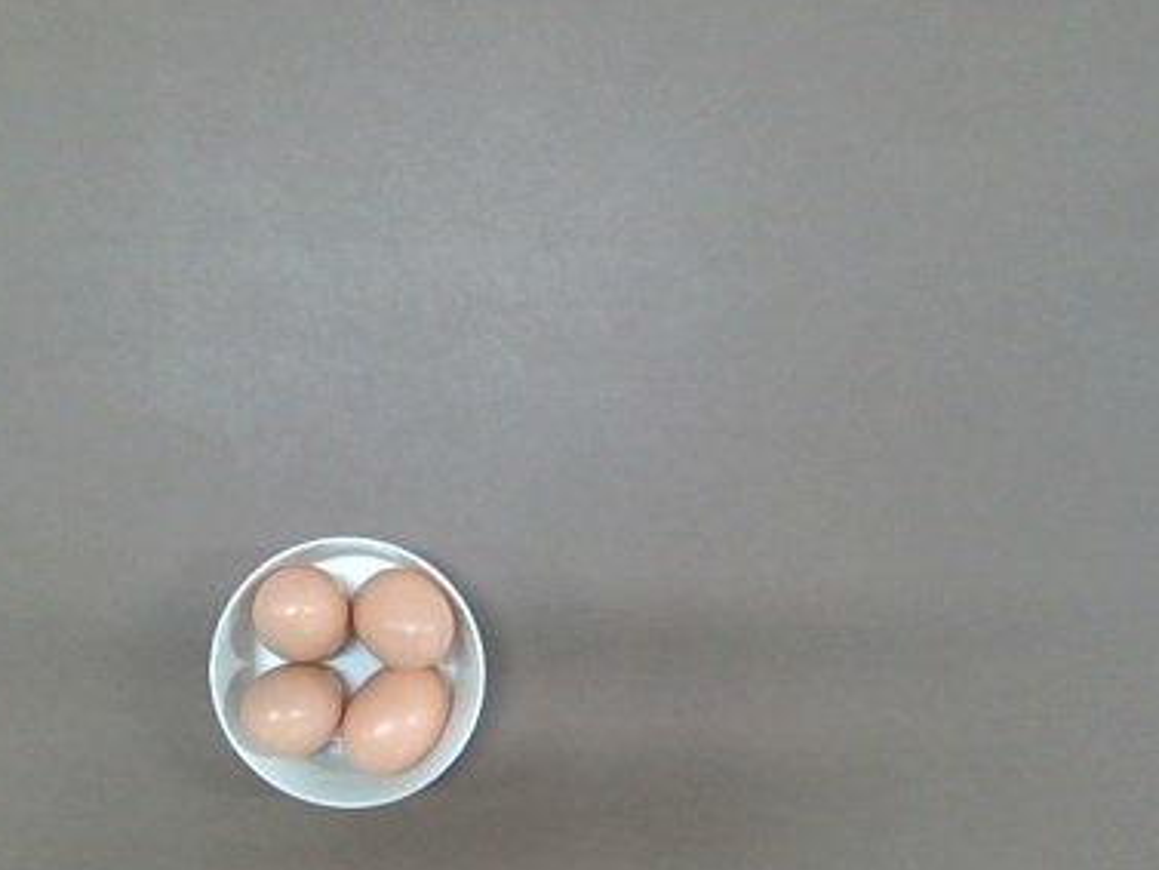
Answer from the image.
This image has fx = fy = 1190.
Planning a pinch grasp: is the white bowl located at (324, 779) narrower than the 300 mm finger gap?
yes
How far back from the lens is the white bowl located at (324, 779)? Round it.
53 cm
